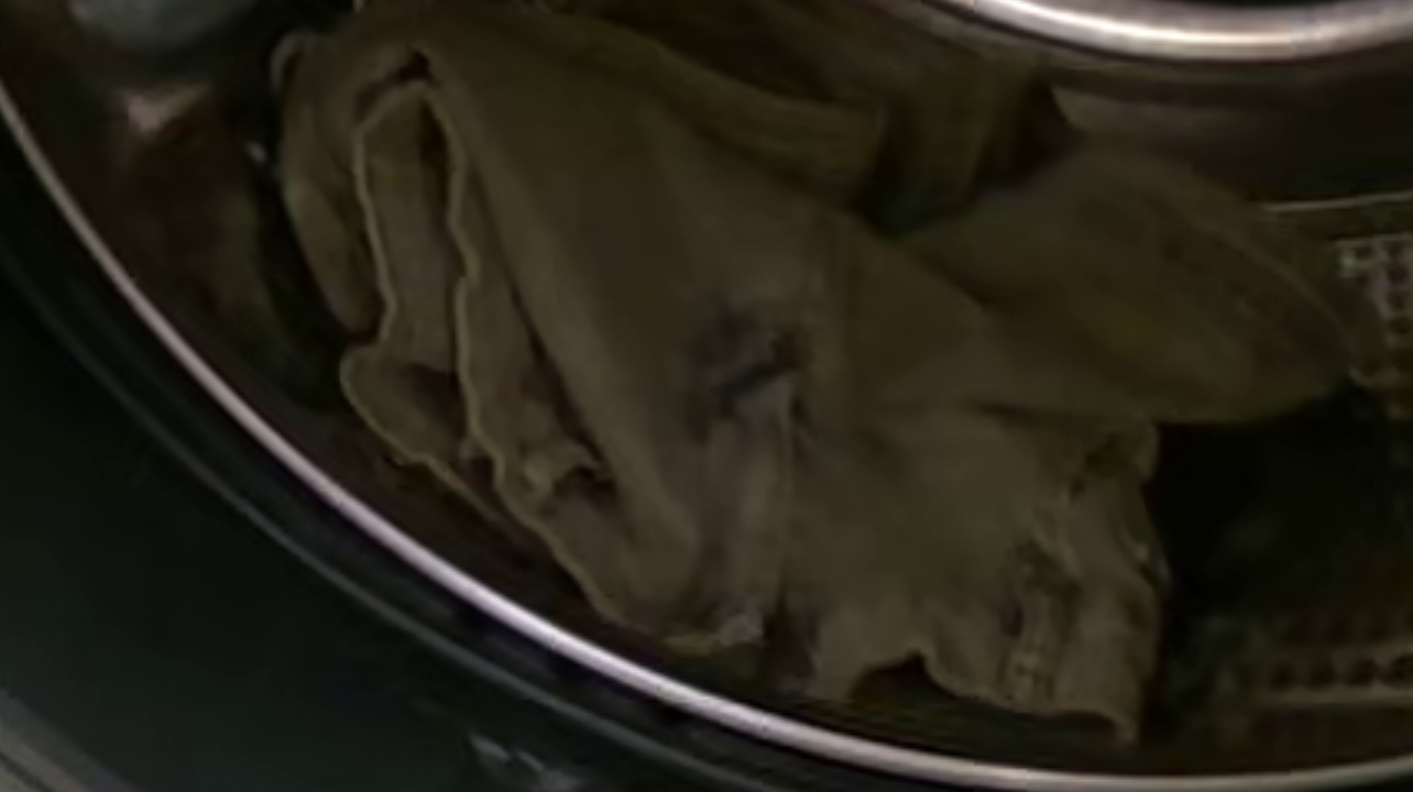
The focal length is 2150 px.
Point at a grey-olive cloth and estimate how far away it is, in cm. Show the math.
Location: (777, 344)
Edge pixels: (283, 142), (1148, 476)
Size in the image = sqrt((1148 - 283)**2 + (476 - 142)**2) = 927 px
Actual size ~ 25.2 cm
Depth = focal length * actual size / size in the image = 2150 * 25.2 / 927 = 58.4 cm
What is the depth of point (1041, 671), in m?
0.533
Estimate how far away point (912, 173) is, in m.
0.649
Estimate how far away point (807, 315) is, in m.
0.590
